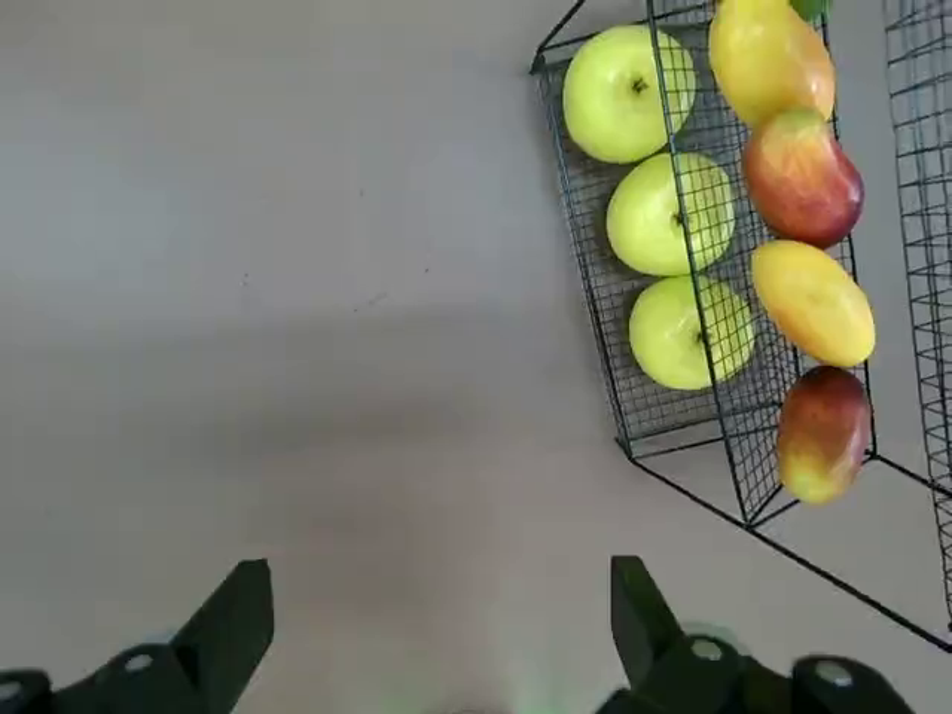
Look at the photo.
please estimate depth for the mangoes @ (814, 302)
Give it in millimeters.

It's about 386 millimeters away.

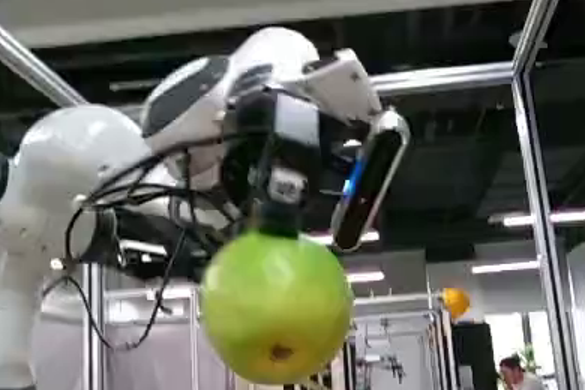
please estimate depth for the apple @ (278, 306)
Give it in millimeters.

It's about 327 millimeters away.

